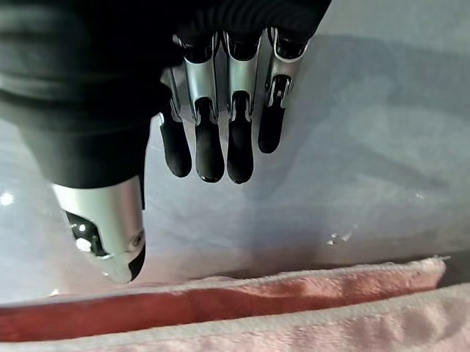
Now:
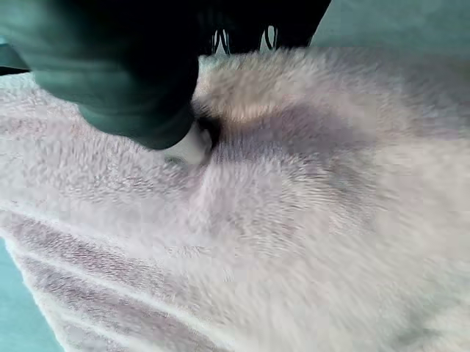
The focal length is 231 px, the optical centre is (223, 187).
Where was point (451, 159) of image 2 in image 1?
out of view
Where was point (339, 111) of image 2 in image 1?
out of view
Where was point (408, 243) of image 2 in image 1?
out of view
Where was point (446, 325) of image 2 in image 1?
out of view
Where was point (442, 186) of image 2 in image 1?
out of view
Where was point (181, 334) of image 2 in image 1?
out of view
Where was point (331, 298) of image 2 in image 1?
out of view
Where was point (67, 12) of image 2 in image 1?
on the gripper
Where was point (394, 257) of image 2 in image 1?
out of view
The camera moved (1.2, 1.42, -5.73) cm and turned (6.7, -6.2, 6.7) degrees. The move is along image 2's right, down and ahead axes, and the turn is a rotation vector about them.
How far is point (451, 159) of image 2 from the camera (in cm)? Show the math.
Match in image 1: out of view, so can't triangulate
Depth by eye ≈ 9.1 cm
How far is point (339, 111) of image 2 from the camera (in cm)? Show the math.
Match in image 1: out of view, so can't triangulate
Depth by eye ≈ 9.1 cm
